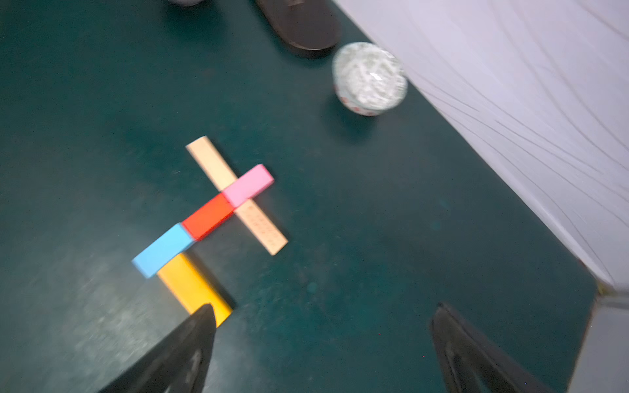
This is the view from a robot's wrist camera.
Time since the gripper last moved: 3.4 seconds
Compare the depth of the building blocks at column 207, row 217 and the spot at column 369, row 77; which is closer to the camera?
Should be the building blocks.
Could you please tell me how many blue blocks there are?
One blue block
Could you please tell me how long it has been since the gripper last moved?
3.4 seconds
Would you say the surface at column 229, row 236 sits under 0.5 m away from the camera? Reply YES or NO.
YES
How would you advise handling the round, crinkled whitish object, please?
Grip it gently by its sides so that it isn't crushed.
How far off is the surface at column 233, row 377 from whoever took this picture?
0.259 m from the camera.
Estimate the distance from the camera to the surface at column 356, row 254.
The camera is 0.332 m from the surface at column 356, row 254.
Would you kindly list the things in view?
Coloured blocks, light wooden pieces, a round crinkled whitish object, a dark brown object, a white sheet, gripper fingers
